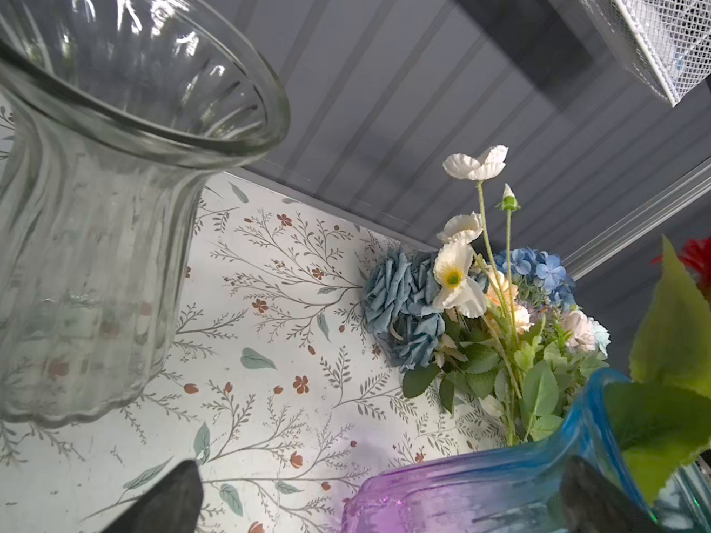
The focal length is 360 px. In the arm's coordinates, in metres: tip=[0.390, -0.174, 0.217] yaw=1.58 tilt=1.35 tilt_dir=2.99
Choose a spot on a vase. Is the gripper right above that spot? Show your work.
Vase: at (71, 231)
Where the gripper would land: below the image
Error right in the image: about -0.103 m
Error up in the image: about 0.074 m
Image right, in the arm's axes = (cos(yaw), sin(yaw)) = (cos(1.58), sin(1.58)) = (-0.009, 1.000)
Image up, in the arm's axes = (-sin(yaw), cos(yaw)) = (-1.000, -0.009)
Move = error right * image right + error up * image up = -0.103 * (-0.009, 1.000) + 0.074 * (-1.000, -0.009) = (-0.073, -0.104) m
Target = tip + move = (0.390, -0.174) + (-0.073, -0.104) = (0.317, -0.278) m
Length of the move = sqrt((-0.073)^2 + (-0.104)^2) = 0.127 m
Lined up (within 0.02 m)? 0.127 >= 0.02, so no
